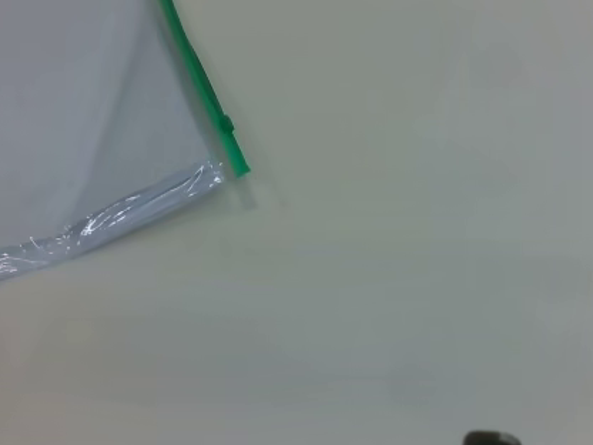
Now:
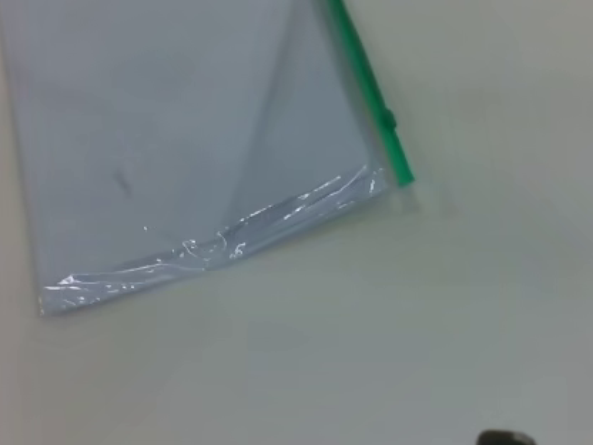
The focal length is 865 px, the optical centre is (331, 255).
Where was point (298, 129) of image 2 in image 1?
[142, 134]
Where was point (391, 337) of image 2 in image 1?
[232, 309]
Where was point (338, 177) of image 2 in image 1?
[180, 174]
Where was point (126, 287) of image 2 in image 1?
out of view
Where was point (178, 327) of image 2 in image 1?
[23, 313]
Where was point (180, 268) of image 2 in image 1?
[25, 260]
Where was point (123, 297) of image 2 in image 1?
out of view
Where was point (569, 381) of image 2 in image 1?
[394, 337]
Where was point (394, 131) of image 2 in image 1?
[231, 134]
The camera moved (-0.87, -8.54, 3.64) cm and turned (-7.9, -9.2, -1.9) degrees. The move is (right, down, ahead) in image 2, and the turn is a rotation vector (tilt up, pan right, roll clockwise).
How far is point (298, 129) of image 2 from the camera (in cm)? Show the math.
Match in image 1: (142, 134)
Lens distortion: small
With the camera's turn undone = (142, 134) rotated by (7.9, 9.2, 1.9) degrees = (287, 9)
Shift in y = 9 - 129 = -120 px
Pixels from centre = 9 - 255 = -246 px
Depth = (focal length * move down - pixels from centre * move ahead) / shift = (865 * (-8.54) - (-246) * 3.64) / (-120) = (-7387.1 - (-895.44)) / (-120) = -6491.66 / (-120) = 54.1 cm
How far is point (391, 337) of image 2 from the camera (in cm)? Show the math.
Match in image 1: (232, 309)
Lens distortion: small
With the camera's turn undone = (232, 309) rotated by (7.9, 9.2, 1.9) degrees = (372, 188)
Shift in y = 188 - 337 = -149 px
Pixels from centre = 188 - 255 = -67 px
Depth = (focal length * move down - pixels from centre * move ahead) / shift = (865 * (-8.54) - (-67) * 3.64) / (-149) = (-7387.1 - (-243.88)) / (-149) = -7143.22 / (-149) = 47.9 cm
